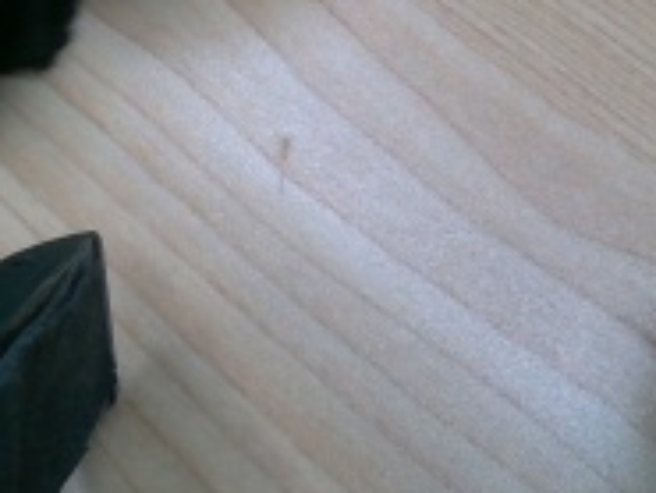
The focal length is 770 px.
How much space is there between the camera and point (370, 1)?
13.2 centimetres

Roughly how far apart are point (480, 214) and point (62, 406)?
0.211ft

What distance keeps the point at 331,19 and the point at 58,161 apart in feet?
0.166

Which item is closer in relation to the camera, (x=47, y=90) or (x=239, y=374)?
(x=239, y=374)

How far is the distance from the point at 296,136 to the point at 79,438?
0.058 metres

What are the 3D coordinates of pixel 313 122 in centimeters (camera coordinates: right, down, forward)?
(-0.2, -2.0, 12.1)

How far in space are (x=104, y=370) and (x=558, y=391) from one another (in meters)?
0.059

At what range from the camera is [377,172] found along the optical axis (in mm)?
117

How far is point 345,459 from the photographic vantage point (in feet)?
0.323

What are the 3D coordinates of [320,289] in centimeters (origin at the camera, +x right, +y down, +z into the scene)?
(-0.1, 0.6, 10.9)

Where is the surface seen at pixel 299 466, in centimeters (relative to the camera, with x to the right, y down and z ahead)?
(-0.3, 2.7, 9.8)

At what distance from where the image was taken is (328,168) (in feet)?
0.385

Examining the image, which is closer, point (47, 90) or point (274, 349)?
point (274, 349)

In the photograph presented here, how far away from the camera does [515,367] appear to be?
0.103 metres

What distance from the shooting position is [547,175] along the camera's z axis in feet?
0.380

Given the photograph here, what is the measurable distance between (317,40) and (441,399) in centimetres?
6.3

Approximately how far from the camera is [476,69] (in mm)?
125

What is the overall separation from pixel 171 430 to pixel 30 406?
0.113 feet

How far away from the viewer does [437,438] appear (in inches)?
3.91

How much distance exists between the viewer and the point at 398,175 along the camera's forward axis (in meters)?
0.117

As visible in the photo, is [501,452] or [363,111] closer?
[501,452]
